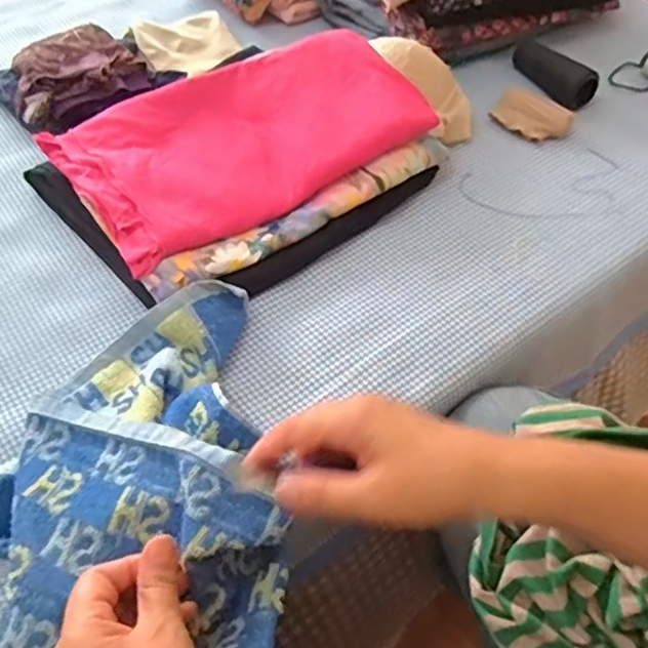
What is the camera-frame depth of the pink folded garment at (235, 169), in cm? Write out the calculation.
Opposite edges: (91, 205), (397, 69)
Physical size across the view ≈ 31.2 cm
Size in the image = √((397 − 91)² + (205 − 69)²) = 335 px
Focal length ≈ 630 px
Distance from the camera = focal length × physical size / size in the image = 630 × 31.2 / 335 = 58.7 cm
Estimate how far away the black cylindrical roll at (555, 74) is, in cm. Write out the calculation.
Opposite edges: (513, 53), (594, 96)
Physical size across the view ≈ 10.2 cm
Size in the image = √((594 − 513)² + (96 − 53)²) = 92 px
Distance from the camera = focal length × physical size / size in the image = 630 × 10.2 / 92 = 69.8 cm
